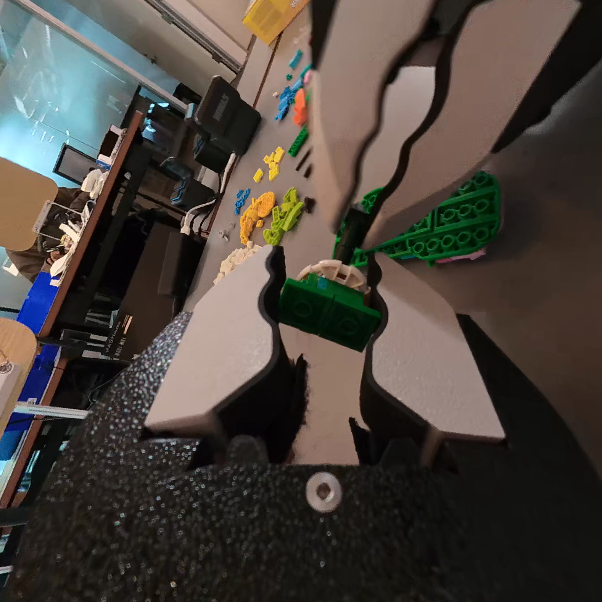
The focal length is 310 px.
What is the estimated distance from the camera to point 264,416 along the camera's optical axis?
0.074 metres

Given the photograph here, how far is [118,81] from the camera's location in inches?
131.50

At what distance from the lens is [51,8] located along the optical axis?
11.166ft

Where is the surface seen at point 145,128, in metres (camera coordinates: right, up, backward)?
(-1.996, 2.266, -3.964)

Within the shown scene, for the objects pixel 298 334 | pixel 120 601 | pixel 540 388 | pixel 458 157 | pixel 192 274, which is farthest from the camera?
pixel 192 274

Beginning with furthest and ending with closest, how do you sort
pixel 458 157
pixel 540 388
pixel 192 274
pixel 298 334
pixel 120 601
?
pixel 192 274 → pixel 298 334 → pixel 540 388 → pixel 458 157 → pixel 120 601

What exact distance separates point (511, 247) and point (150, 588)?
167 mm

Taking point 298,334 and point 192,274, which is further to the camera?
point 192,274

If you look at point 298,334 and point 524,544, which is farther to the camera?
point 298,334

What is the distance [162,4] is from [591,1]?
4948 mm

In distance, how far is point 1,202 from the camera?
4.216ft

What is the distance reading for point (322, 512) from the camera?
0.164ft

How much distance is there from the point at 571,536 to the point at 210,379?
71mm

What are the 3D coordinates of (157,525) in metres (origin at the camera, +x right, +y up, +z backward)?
(-0.021, -0.032, -0.050)

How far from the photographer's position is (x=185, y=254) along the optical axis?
1.603 ft

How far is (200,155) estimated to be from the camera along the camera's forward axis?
1.771 ft

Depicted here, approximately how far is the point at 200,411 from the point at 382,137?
24.8 centimetres

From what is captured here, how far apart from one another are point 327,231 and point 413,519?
0.231 meters

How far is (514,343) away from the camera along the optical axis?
130 mm

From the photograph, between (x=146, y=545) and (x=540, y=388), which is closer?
(x=146, y=545)

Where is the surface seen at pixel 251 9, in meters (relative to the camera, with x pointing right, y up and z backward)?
(-0.088, 0.529, -0.522)

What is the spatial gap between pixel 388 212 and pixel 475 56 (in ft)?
0.169

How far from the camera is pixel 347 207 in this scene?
0.368 feet
